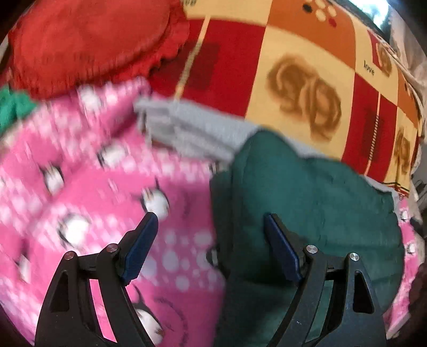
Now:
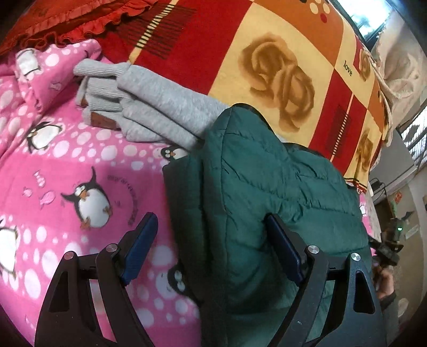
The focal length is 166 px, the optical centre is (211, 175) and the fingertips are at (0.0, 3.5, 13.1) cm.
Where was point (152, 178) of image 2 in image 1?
[202, 186]
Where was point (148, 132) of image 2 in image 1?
[198, 151]
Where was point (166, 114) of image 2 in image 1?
[210, 138]
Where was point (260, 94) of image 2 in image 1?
[288, 112]
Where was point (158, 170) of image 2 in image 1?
[206, 180]
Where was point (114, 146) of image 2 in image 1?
[171, 163]
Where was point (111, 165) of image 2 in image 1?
[170, 177]
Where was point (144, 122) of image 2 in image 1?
[194, 144]
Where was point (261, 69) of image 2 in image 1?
[286, 89]
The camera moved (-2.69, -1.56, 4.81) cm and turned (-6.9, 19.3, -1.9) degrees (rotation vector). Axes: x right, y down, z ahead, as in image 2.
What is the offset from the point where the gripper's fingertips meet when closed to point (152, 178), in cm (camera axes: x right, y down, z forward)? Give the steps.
In image 1: (202, 186)
Lens distortion: small
With the camera's turn undone = (202, 186) rotated by (6.9, -19.3, 1.9) degrees = (142, 165)
Parallax in y = 165 - 178 = -13 px
Pixels from centre = 165 - 175 = -10 px
Depth = (focal length * move down - pixels from centre * move ahead) / parallax = (166 * (-1.56) - (-10) * 4.81) / (-13) = (-258.96 - (-48.1)) / (-13) = -210.86 / (-13) = 16.2 cm
Right of the camera: about -6.0 cm
Down from the camera: about 0.4 cm
From the fingertips = (right, down, depth) - fingertips = (-6.0, 0.4, 16.2) - (0.0, 3.5, 13.1) = (-6.0, -3.1, 3.1) cm
Would the fingertips close on that exact spot? no
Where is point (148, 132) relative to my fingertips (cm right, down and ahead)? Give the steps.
In image 1: (198, 151)
Lens distortion: too large to triangulate
Depth by eye: about 16.9 cm
Right of the camera: about -6.9 cm
Down from the camera: about -4.7 cm
From the fingertips = (right, down, depth) - fingertips = (-6.9, -4.7, 16.9) - (0.0, 3.5, 13.1) = (-6.9, -8.2, 3.8) cm
Would the fingertips close on that exact spot? no
